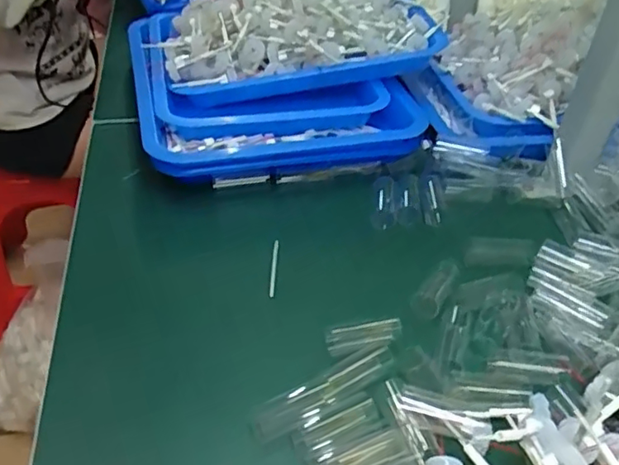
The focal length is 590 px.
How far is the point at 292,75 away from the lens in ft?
1.885

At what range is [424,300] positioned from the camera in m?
0.429

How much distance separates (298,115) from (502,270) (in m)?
0.236

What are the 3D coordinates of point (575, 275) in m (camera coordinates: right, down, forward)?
(0.200, 0.032, 0.444)

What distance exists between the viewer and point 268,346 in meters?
0.385

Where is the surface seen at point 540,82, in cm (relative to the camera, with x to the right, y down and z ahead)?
(23.6, -15.3, 60.2)

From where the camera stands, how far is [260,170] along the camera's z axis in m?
0.520

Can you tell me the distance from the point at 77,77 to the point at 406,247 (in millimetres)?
812

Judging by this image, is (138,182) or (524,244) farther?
(138,182)

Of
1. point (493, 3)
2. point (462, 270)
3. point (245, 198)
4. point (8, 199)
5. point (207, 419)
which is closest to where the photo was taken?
point (207, 419)

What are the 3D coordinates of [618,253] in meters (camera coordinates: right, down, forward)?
(0.244, 0.017, 0.467)

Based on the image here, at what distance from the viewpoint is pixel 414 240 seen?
1.558 feet

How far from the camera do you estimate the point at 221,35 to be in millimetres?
615

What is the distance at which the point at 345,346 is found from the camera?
1.269 ft

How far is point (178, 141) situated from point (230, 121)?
2.04 inches

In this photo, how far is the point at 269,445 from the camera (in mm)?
336

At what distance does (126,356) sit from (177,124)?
0.812ft

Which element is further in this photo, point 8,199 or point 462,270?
point 8,199

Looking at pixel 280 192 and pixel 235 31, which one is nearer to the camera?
pixel 280 192

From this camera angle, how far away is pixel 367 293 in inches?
16.68

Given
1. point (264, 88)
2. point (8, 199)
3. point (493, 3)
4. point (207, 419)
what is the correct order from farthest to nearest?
point (8, 199)
point (493, 3)
point (264, 88)
point (207, 419)

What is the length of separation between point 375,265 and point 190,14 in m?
0.366

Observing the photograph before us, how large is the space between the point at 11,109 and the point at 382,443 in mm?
883
